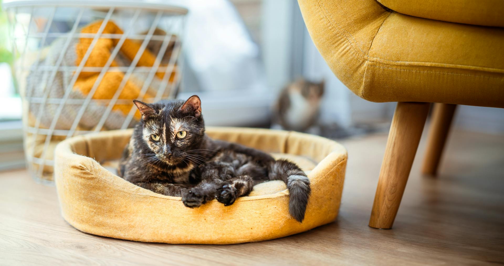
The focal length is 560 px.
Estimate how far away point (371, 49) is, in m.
0.870
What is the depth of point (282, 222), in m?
0.884
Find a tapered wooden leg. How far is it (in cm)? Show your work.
Pixel: (397, 161)
Endpoints: (378, 227), (415, 102)
Apparent size = √((415 − 378)² + (227 − 102)²) = 130 px
Actual size ≈ 22.0 cm
Distance = focal length × actual size / apparent size = 560 × 22.0 / 130 = 94.8 cm
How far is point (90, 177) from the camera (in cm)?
88.6
